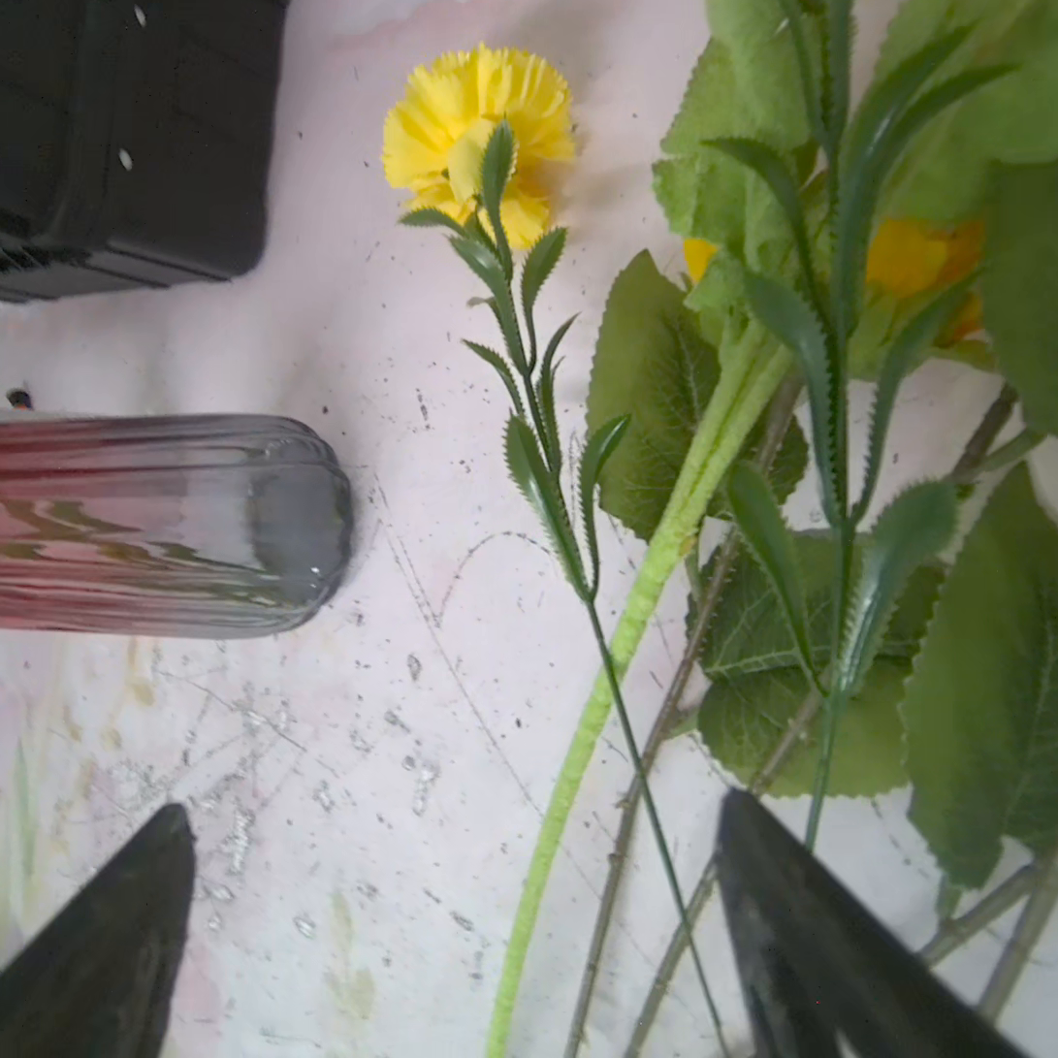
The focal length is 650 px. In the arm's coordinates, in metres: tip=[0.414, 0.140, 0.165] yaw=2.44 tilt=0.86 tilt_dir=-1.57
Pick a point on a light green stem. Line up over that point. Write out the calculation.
Light green stem: at (752, 381)
Where the gripper would land: (711, 701)
Error right in the image ≈ 0.028 m
Error up in the image ≈ 0.077 m
Image right, in the arm's axes = (cos(yaw), sin(yaw)) = (cos(2.44), sin(2.44)) = (-0.764, 0.645)
Image up, in the arm's axes = (-sin(yaw), cos(yaw)) = (-0.645, -0.764)
Move = error right × image right + error up × image up = 0.028 × (-0.764, 0.645) + 0.077 × (-0.645, -0.764) = (-0.071, -0.041) m
Goal = tip + move = (0.414, 0.140) + (-0.071, -0.041) = (0.343, 0.099) m
Distance to move = √((-0.071)² + (-0.041)²) = 0.082 m
Lined up to begin with (within 0.02 m)? 0.082 ≥ 0.02, so no
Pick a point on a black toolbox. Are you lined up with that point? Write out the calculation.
Black toolbox: at (41, 146)
Where the gripper would land: (711, 701)
Error right in the image ≈ -0.242 m
Error up in the image ≈ 0.206 m
Image right, in the arm's axes = (cos(yaw), sin(yaw)) = (cos(2.44), sin(2.44)) = (-0.764, 0.645)
Image up, in the arm's axes = (-sin(yaw), cos(yaw)) = (-0.645, -0.764)
Move = error right × image right + error up × image up = -0.242 × (-0.764, 0.645) + 0.206 × (-0.645, -0.764) = (0.052, -0.313) m
Goal = tip + move = (0.414, 0.140) + (0.052, -0.313) = (0.466, -0.173) m
Distance to move = √(0.052² + (-0.313)²) = 0.317 m
Lined up (within 0.02 m)? 0.317 ≥ 0.02, so no
